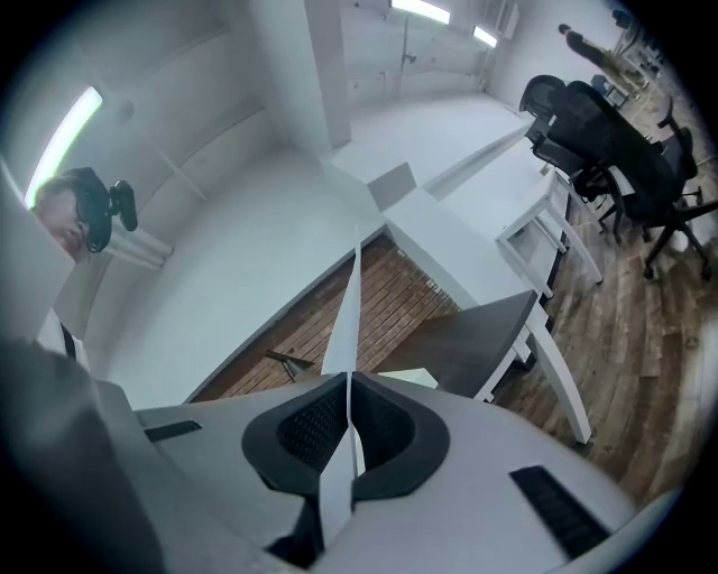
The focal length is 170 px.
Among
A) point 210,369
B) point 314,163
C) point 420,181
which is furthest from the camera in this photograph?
point 314,163

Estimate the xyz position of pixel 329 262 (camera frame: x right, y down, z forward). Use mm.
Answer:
(-166, -165, 1077)

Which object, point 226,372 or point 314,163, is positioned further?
point 314,163

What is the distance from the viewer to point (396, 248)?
122.5 cm

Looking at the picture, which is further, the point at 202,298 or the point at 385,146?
the point at 385,146

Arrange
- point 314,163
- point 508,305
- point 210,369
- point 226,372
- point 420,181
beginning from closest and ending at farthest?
point 508,305, point 210,369, point 226,372, point 420,181, point 314,163

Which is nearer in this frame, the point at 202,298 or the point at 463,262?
the point at 463,262

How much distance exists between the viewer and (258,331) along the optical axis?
39.85 inches

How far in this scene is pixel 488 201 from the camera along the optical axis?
1.318 meters

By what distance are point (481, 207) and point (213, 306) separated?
2.434 meters

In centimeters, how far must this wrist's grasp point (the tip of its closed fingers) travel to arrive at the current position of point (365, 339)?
100.1

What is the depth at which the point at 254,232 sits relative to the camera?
118.5cm

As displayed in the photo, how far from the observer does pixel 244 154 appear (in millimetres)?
1349

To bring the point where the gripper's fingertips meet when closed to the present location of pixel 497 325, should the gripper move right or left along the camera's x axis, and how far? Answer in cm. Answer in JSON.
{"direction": "right", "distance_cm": 36.8}

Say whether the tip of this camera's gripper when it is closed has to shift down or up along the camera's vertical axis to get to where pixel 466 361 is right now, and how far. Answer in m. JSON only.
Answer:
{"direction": "down", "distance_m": 0.125}

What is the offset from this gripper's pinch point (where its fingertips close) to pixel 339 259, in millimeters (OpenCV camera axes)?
(-94, -241, 979)

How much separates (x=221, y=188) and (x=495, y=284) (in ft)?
8.523

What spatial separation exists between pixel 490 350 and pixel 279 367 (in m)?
1.167

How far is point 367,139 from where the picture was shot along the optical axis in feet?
4.668

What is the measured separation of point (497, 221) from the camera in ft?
4.112

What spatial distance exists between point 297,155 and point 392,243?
136.1 cm

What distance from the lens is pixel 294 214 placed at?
1203 mm

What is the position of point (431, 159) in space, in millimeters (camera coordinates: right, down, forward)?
(727, -1227, 1307)

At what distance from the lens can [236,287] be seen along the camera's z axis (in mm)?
1070

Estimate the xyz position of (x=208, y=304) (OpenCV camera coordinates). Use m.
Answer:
(-1.112, 0.121, 1.049)

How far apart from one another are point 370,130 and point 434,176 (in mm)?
971

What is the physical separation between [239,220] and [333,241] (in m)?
0.893
